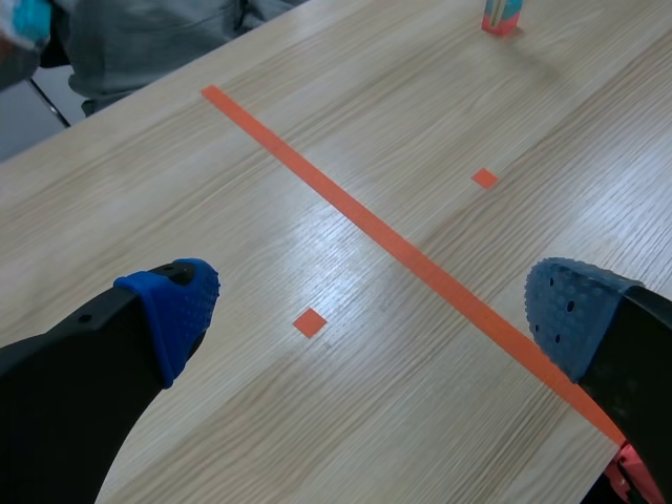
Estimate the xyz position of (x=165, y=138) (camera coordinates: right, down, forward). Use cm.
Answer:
(-19.6, -13.8, 46.3)

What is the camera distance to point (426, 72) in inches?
19.19

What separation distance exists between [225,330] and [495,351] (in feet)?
0.69

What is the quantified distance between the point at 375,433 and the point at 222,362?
127 mm

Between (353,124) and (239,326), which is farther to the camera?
(353,124)

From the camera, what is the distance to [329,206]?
0.39 m

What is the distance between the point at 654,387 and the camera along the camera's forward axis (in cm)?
7.4

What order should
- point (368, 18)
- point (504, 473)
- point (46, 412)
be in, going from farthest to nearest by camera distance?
point (368, 18) → point (504, 473) → point (46, 412)

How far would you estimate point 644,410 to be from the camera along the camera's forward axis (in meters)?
0.08

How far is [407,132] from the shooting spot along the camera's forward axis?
1.429 ft

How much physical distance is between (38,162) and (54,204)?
7.7 centimetres

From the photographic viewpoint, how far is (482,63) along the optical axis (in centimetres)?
48.8

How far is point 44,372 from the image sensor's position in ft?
0.21

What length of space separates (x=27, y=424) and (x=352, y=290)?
28.5cm

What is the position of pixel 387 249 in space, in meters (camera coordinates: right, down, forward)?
(0.042, -0.010, 0.360)

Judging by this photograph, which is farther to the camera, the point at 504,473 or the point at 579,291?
the point at 504,473

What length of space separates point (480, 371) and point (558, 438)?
0.207 feet

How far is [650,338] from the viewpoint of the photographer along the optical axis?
0.07 m

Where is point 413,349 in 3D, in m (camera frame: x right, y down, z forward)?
(0.055, 0.067, 0.310)

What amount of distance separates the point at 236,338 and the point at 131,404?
24.8 cm

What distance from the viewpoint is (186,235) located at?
388mm

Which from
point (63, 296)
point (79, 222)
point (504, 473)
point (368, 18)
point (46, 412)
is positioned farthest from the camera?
point (368, 18)

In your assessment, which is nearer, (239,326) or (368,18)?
(239,326)
